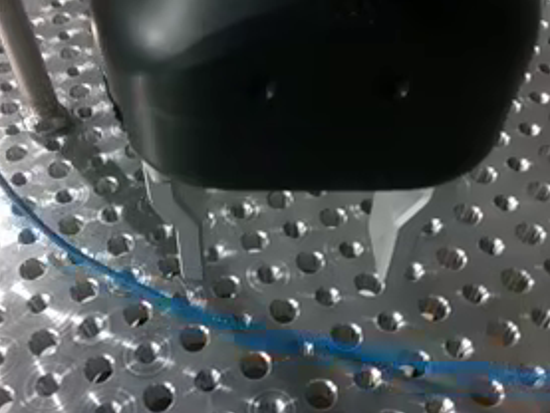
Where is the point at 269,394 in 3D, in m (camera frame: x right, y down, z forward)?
(-0.002, 0.052, 0.165)

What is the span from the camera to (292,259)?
0.639 ft

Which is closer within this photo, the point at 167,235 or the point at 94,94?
the point at 167,235

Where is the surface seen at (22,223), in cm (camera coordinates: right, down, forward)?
(-8.7, 0.6, 20.6)

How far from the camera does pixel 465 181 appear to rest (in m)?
0.215

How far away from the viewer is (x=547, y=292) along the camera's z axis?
0.610 ft

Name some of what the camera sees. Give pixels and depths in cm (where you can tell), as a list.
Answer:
- blue cable [269,332]
- upright post [18,48]: 20.8 cm

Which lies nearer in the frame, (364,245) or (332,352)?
(332,352)

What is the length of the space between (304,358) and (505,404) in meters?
0.055

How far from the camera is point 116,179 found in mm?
219

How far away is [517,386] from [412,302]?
0.119ft

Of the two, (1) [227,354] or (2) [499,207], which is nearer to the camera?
(1) [227,354]

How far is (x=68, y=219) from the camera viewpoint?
20.7 cm

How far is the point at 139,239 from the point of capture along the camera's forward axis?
20.1cm

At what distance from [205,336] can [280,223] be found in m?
0.048

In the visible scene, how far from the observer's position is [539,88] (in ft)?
0.812

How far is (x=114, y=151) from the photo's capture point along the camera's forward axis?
8.98 inches
